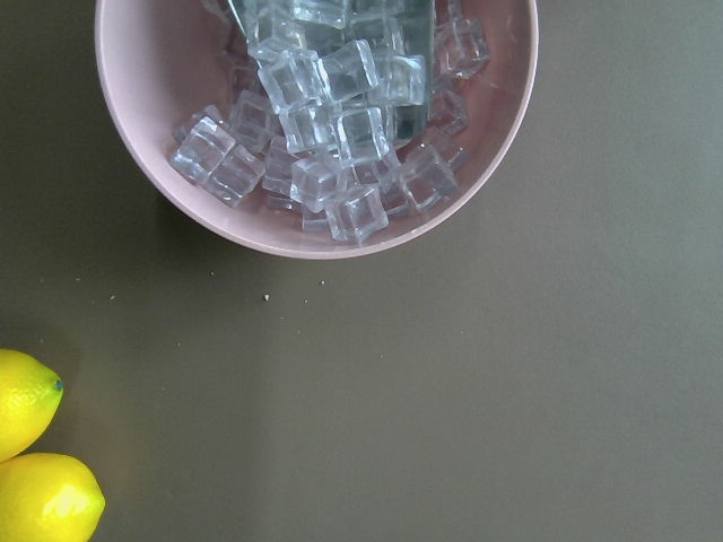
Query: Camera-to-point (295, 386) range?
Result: 0.345 metres
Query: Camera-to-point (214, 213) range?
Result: 0.260 metres
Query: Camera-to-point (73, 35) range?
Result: 0.327 metres
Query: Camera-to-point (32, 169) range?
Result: 0.331 metres
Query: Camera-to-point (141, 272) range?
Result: 0.337 metres
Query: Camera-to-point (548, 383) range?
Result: 0.349 metres
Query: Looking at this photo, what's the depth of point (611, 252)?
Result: 0.344 metres
